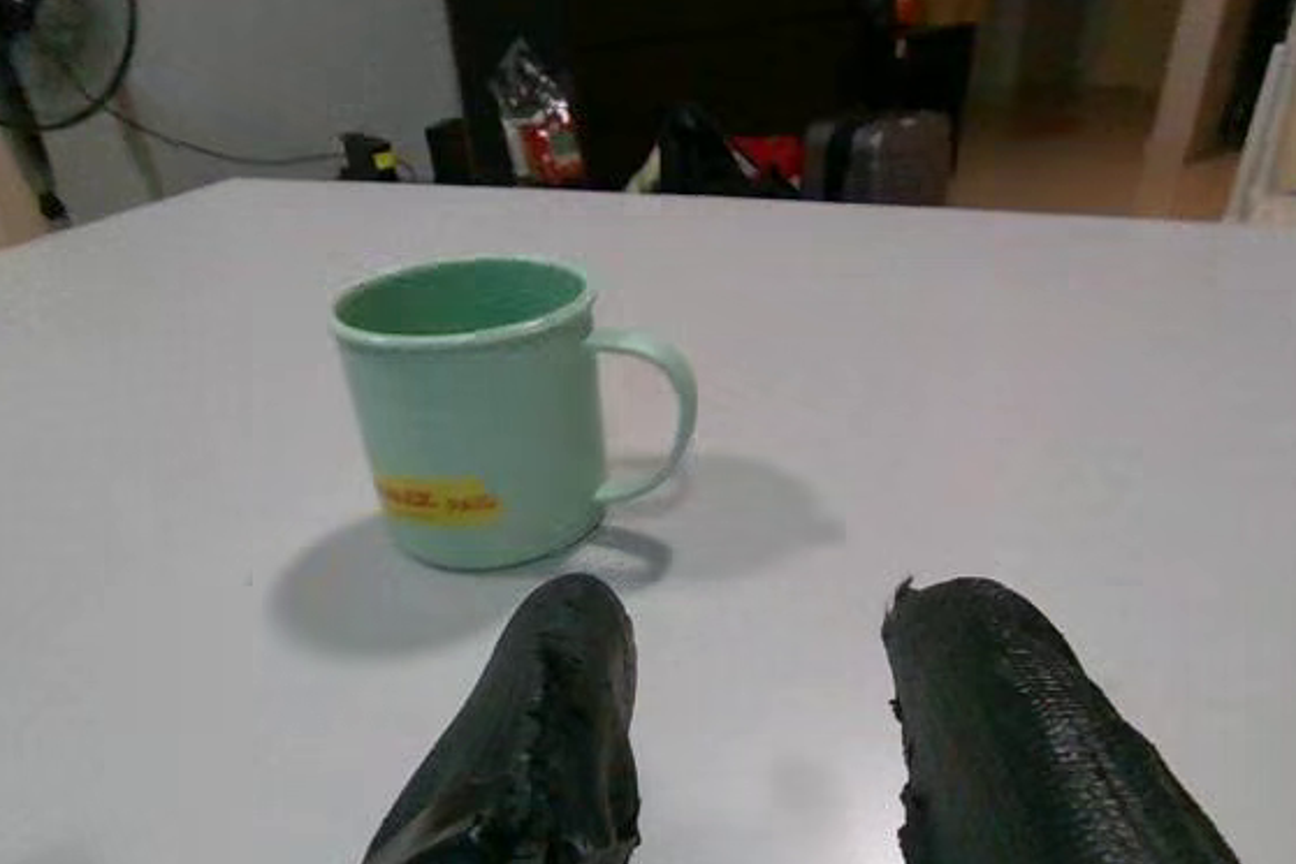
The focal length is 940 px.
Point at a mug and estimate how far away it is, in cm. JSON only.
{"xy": [467, 408], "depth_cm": 25.9}
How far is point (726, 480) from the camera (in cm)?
33.6
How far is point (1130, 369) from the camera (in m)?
0.396
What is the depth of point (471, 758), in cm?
6.8
